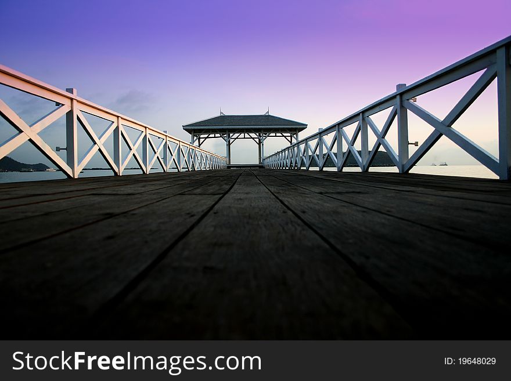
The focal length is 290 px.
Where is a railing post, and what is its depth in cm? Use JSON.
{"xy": [71, 134], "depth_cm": 371.1}
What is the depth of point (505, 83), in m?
2.745
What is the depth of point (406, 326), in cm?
120.6
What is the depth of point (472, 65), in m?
3.010
